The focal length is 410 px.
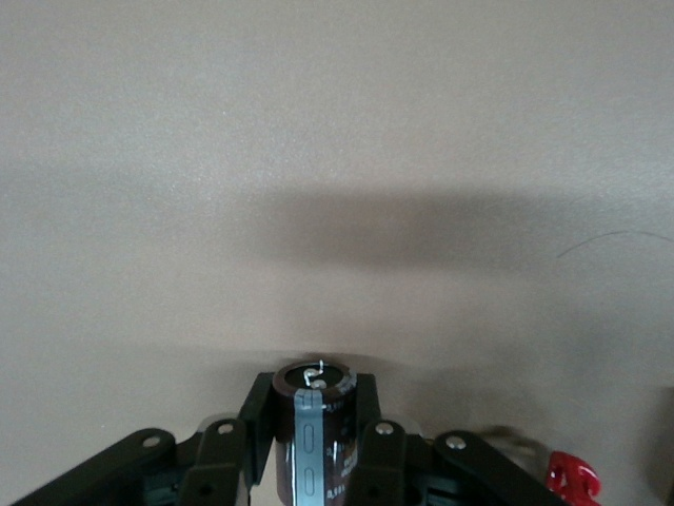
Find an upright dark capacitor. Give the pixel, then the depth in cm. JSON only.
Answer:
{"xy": [310, 431], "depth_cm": 13.3}

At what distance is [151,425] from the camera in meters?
0.182

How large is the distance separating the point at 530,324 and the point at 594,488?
0.200 feet

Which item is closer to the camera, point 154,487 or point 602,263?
point 154,487

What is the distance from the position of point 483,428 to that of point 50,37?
0.780ft

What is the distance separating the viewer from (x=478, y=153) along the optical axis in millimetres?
158

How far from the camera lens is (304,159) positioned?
0.161 m

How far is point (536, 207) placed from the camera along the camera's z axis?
160mm

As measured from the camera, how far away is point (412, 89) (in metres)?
0.155

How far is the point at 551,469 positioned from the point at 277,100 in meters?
0.177

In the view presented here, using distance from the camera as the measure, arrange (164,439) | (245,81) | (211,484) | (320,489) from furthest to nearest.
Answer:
(245,81) > (320,489) > (164,439) > (211,484)

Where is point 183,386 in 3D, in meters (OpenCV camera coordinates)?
(-0.069, 0.056, 0.178)

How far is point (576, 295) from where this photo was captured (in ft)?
0.539

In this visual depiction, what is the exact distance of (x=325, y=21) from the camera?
0.153 m

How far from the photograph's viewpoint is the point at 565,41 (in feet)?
0.493

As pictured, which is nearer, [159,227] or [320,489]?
[320,489]

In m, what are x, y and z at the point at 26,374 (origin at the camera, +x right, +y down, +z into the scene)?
(-0.140, 0.052, 0.181)

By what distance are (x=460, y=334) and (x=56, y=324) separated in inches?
6.86
